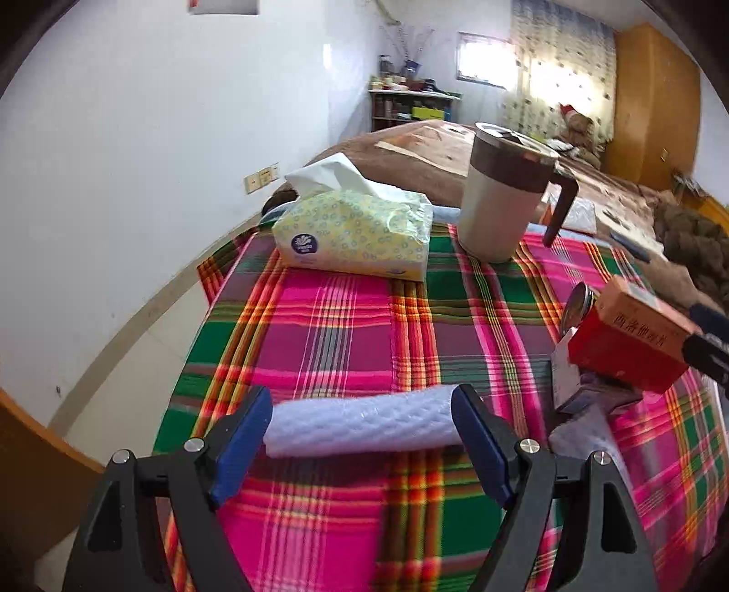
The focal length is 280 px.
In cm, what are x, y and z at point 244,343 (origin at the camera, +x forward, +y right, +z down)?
(19.8, -8.6, 2.1)

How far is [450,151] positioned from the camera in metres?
0.78

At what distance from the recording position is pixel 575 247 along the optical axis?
30.0cm

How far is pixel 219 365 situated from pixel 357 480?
124 mm

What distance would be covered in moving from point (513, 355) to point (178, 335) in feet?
3.51

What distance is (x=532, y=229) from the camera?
323 mm

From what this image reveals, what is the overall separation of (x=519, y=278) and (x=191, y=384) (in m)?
0.31

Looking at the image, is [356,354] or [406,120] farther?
[406,120]

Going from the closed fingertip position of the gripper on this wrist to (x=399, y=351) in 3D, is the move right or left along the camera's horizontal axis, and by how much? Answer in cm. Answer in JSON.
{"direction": "right", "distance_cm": 2.8}

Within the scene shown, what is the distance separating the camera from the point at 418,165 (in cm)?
59.5

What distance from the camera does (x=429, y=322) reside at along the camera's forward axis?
214mm

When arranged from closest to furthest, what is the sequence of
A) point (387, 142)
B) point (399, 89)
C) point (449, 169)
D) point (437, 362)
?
point (437, 362) → point (449, 169) → point (387, 142) → point (399, 89)

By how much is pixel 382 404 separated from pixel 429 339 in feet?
0.28

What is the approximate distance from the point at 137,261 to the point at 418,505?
1.10 m

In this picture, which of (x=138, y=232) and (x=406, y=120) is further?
(x=406, y=120)

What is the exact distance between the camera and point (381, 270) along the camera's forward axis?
238mm

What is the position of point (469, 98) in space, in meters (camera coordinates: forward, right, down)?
(1.796, 0.966, -1.918)

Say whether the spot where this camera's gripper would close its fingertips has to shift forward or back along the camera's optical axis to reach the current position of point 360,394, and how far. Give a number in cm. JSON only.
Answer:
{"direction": "forward", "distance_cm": 3.9}

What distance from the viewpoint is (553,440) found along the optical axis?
0.13 metres

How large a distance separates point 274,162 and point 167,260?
0.73 meters

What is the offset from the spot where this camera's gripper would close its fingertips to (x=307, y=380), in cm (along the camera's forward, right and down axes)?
(4.8, -3.4, 0.8)

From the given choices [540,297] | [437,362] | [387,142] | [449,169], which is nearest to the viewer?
[437,362]

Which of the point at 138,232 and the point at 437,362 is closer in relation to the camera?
the point at 437,362

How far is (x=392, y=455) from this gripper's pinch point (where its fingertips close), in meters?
0.05

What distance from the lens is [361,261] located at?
23.3 centimetres

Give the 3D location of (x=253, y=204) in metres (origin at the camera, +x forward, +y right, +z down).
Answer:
(1.241, -0.526, -0.545)

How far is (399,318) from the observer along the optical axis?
21.5 cm
